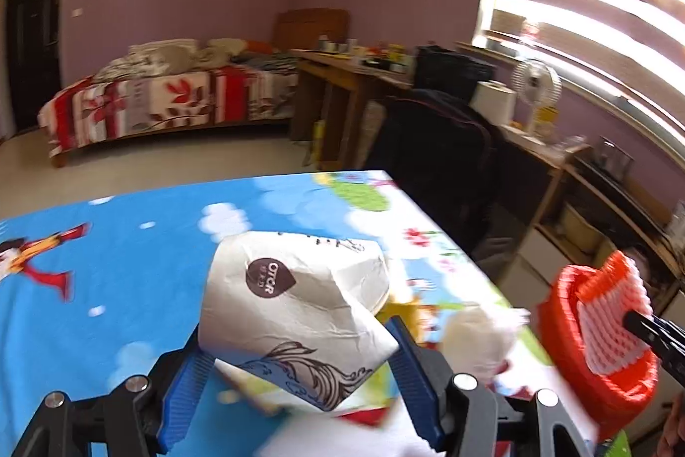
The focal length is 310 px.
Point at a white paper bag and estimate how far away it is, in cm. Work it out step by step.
Location: (290, 308)
Edge pixels: (202, 311), (385, 329)
Span in pixels = √((385 - 202)² + (329 - 311)²) = 184 px
Real span ≈ 5.8 cm
Depth = focal length · real span / span in pixels = 310 · 5.8 / 184 = 9.8 cm
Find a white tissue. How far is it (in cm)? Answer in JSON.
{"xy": [480, 335], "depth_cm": 22.3}
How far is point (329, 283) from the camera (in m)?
0.093
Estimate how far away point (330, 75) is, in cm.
152.0
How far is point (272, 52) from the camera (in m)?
2.622
